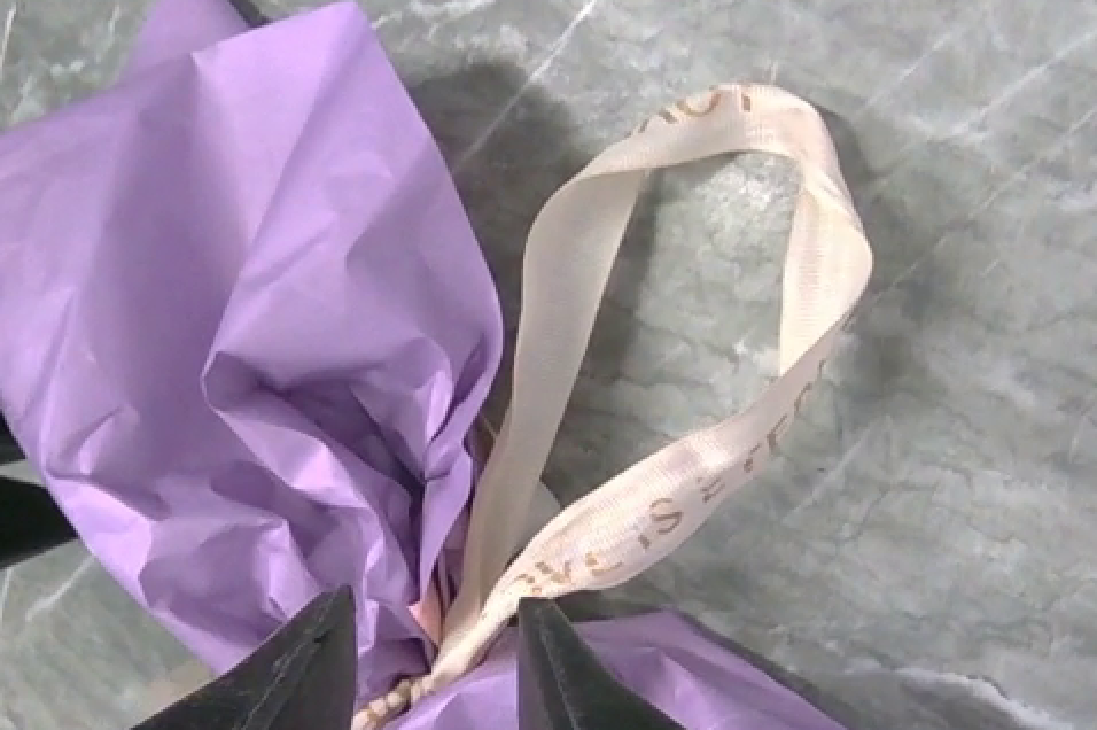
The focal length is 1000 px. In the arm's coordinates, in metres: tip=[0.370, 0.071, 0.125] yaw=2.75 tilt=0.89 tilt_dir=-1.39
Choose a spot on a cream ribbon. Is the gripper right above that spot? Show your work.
Cream ribbon: at (634, 519)
Spot straight below the gripper: (631, 537)
Gap right in the picture ≈ 0.002 m
Gap up in the picture ≈ 0.004 m
Picture right, in the arm's axes = (cos(yaw), sin(yaw)) = (cos(2.75), sin(2.75)) = (-0.924, 0.382)
Picture up, in the arm's axes = (-sin(yaw), cos(yaw)) = (-0.382, -0.924)
Move = gap right × picture right + gap up × picture up = 0.002 × (-0.924, 0.382) + 0.004 × (-0.382, -0.924) = (-0.003, -0.003) m
Goal = tip + move = (0.370, 0.071) + (-0.003, -0.003) = (0.367, 0.068) m
Length of the move = √((-0.003)² + (-0.003)²) = 0.004 m
Lined up (within 0.02 m)? 0.004 < 0.02, so yes
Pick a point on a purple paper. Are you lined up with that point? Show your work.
Purple paper: at (203, 244)
Spot straight below the gripper: (631, 537)
Gap right in the picture ≈ -0.112 m
Gap up in the picture ≈ 0.064 m
Picture right, in the arm's axes = (cos(yaw), sin(yaw)) = (cos(2.75), sin(2.75)) = (-0.924, 0.382)
Picture up, in the arm's axes = (-sin(yaw), cos(yaw)) = (-0.382, -0.924)
Move = gap right × picture right + gap up × picture up = -0.112 × (-0.924, 0.382) + 0.064 × (-0.382, -0.924) = (0.079, -0.102) m
Goal = tip + move = (0.370, 0.071) + (0.079, -0.102) = (0.449, -0.031) m
Length of the move = √(0.079² + (-0.102)²) = 0.129 m
Lined up (within 0.02 m)? 0.129 ≥ 0.02, so no
